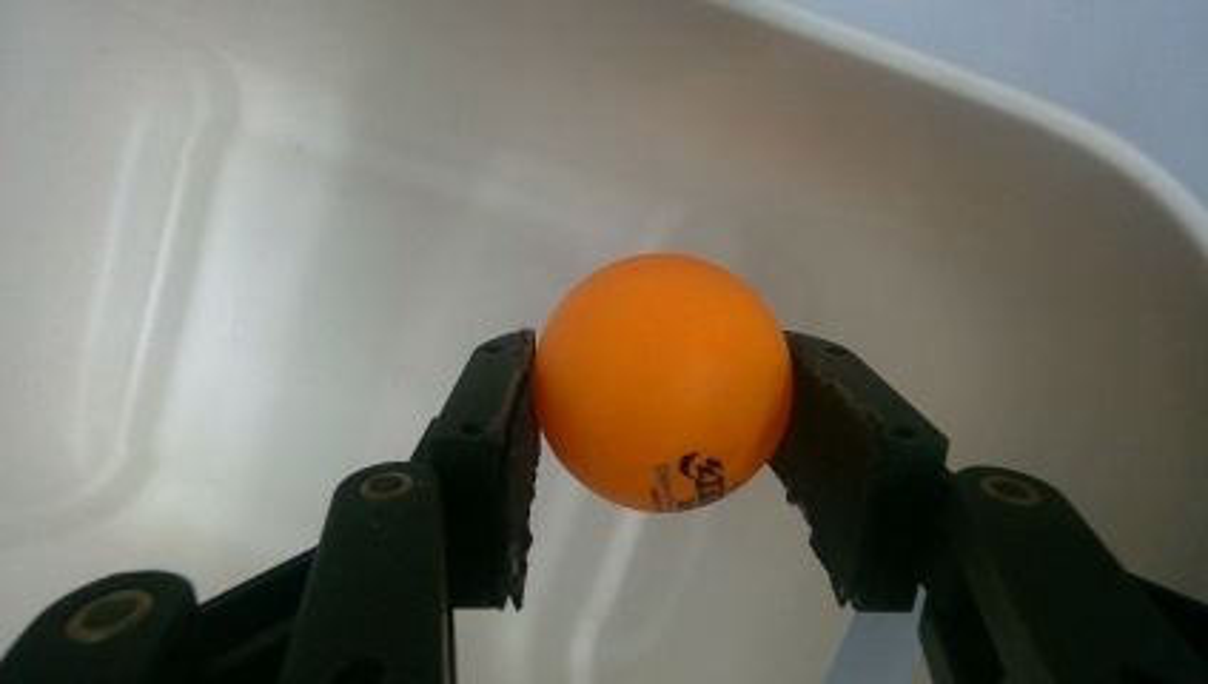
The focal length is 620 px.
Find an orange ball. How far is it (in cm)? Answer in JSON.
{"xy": [665, 369], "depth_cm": 7.6}
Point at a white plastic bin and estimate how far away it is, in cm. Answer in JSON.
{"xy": [320, 183], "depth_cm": 20.8}
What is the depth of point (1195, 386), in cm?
18.6
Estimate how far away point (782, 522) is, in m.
0.22
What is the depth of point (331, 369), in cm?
21.7
